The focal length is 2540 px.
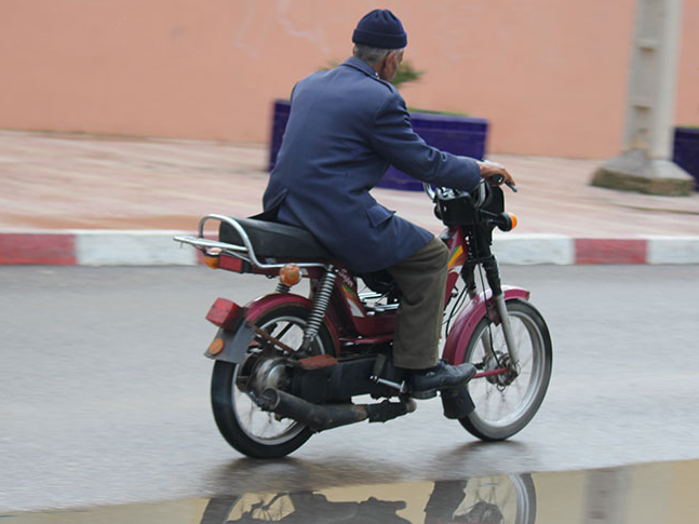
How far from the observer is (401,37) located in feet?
27.9

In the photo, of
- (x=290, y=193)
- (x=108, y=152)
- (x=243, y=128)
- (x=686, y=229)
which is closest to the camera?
(x=290, y=193)

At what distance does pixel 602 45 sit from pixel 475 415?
25815 millimetres

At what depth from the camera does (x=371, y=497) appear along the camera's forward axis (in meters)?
7.94

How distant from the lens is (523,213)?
21.7 metres

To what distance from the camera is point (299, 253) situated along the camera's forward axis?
8228mm

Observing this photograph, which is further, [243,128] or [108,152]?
[243,128]

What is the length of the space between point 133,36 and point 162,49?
21.1 inches

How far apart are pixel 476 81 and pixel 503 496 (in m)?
25.0

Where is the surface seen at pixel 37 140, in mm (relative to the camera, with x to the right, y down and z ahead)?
(-3202, -1241, 26042)

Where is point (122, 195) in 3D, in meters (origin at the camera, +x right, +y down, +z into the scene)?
(-1.76, -0.52, 19.69)

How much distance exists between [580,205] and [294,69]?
25.2ft

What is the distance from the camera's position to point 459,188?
340 inches

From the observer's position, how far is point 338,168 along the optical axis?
8211mm

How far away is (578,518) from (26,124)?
2009 centimetres

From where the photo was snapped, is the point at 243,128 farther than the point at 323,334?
Yes

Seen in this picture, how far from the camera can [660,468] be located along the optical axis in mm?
9047

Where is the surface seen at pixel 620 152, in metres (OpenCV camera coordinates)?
(2.86, -1.15, 26.69)

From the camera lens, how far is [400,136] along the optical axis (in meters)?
8.27

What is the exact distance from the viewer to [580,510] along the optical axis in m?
7.92

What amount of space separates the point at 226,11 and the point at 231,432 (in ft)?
70.0

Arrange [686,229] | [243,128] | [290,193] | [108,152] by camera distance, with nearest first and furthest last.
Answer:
1. [290,193]
2. [686,229]
3. [108,152]
4. [243,128]

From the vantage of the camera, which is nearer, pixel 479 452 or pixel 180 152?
pixel 479 452
